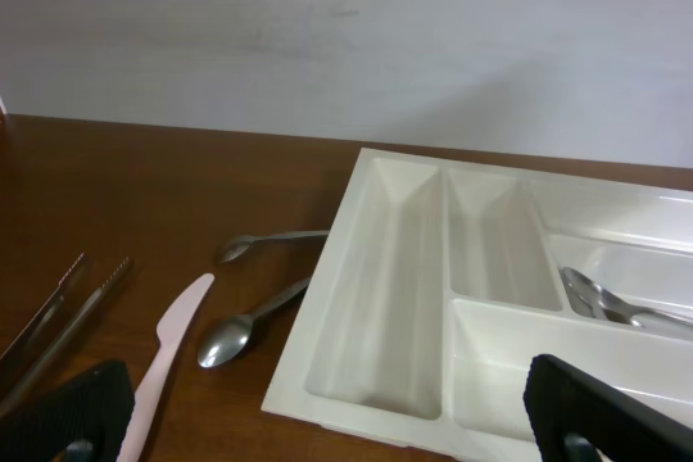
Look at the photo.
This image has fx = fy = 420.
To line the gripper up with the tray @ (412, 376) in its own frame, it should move 5.5 cm to the right and 14.3 cm down.
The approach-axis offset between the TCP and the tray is 14.2 cm.
